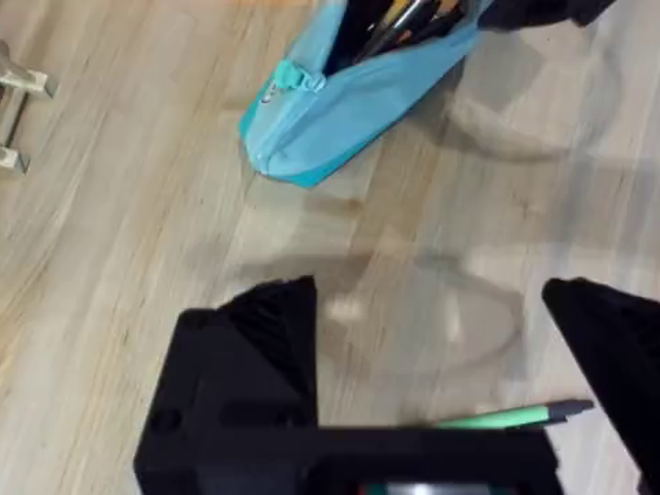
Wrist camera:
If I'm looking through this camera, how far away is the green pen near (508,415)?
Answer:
That's 36.2 centimetres.
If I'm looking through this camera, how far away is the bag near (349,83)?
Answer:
That's 33.4 centimetres.
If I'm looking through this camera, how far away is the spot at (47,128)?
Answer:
That's 41.5 centimetres.
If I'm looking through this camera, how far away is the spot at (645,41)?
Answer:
That's 40.4 centimetres.
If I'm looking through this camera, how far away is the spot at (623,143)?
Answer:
That's 39.3 centimetres.
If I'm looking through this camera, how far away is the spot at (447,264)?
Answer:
That's 38.5 centimetres.
